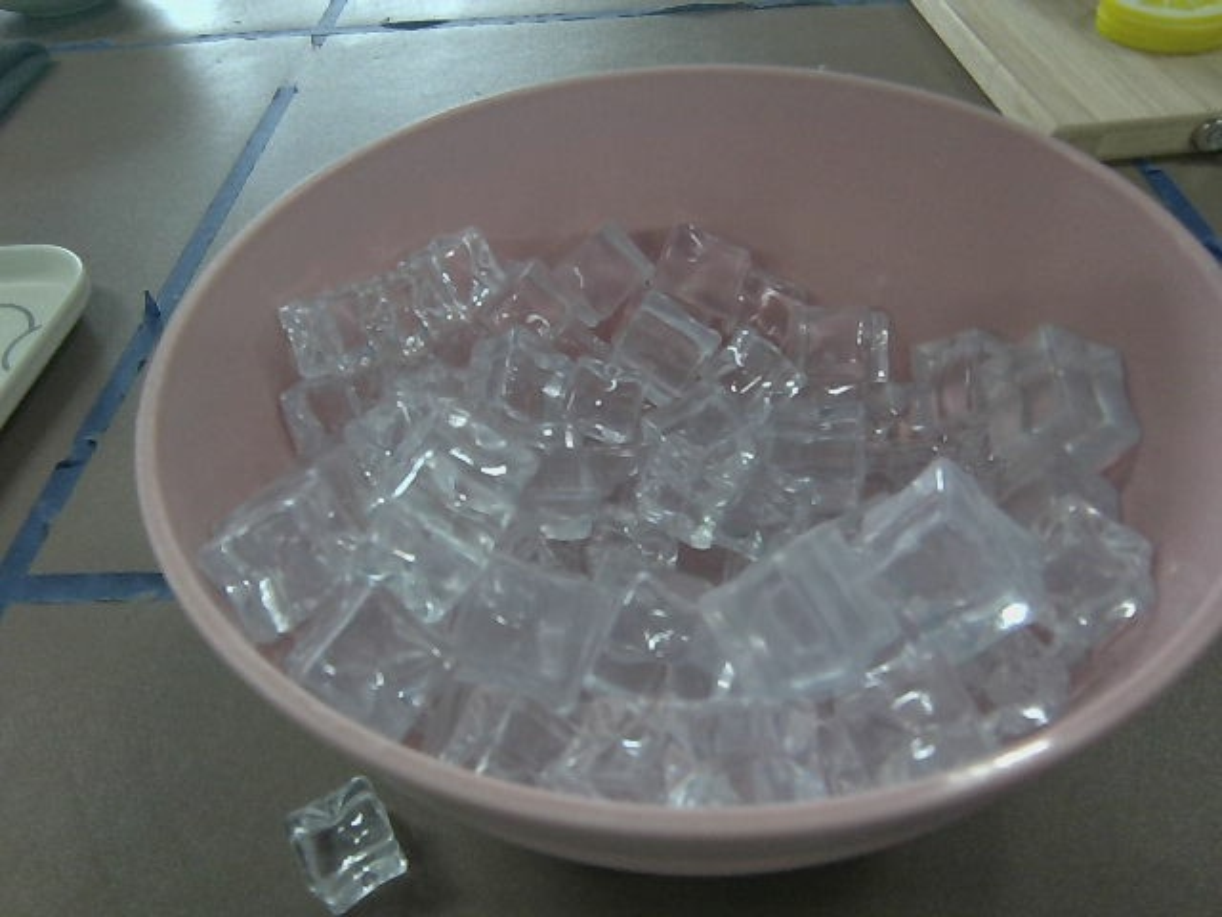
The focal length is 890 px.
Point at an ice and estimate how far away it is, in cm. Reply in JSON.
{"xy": [340, 839], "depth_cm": 19.5}
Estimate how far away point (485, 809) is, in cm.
11.0
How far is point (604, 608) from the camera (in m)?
0.154
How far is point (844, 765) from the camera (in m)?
0.133
